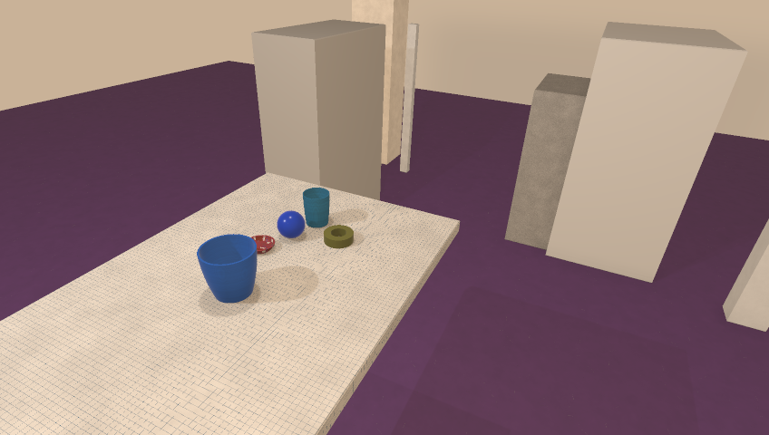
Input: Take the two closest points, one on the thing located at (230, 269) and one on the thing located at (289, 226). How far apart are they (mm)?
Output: 123
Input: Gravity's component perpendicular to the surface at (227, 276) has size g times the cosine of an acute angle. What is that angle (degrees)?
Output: 84
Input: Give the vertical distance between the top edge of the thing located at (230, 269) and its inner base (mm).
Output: 83
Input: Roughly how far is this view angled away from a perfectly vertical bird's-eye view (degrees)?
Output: 60
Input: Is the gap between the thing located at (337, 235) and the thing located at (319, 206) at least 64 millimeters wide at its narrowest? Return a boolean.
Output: False
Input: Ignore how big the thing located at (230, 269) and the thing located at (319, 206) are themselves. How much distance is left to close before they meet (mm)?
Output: 192
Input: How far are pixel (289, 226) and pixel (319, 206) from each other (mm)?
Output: 81
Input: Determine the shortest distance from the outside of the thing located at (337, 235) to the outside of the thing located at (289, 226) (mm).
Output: 40
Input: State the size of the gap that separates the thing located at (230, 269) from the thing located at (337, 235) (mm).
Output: 166
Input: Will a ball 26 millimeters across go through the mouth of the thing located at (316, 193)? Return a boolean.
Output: True
